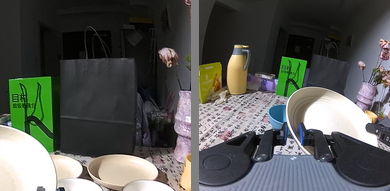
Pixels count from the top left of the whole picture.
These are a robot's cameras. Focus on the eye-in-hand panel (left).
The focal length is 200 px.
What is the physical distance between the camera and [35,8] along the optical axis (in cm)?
339.9

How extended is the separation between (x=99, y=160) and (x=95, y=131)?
0.109 meters

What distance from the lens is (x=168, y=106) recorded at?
7.884ft

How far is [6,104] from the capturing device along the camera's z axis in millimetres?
2981

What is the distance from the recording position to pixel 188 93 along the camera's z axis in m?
0.633

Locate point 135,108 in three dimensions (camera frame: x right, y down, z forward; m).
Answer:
(0.125, 0.038, 0.637)

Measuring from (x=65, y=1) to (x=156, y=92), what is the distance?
2.748 meters

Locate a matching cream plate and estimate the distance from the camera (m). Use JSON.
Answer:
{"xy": [122, 171], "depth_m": 0.572}

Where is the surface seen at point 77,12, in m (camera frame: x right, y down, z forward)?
(-0.327, -2.002, 4.664)

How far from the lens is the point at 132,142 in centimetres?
64.2

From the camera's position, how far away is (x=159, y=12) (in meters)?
2.628

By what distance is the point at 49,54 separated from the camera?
4250 millimetres

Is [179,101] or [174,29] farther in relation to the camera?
[174,29]

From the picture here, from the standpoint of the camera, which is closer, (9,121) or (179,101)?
(179,101)

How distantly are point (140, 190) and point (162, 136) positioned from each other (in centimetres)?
186.5

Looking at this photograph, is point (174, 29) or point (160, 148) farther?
point (174, 29)

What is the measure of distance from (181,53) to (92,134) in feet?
5.370

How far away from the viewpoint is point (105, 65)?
2.172 ft
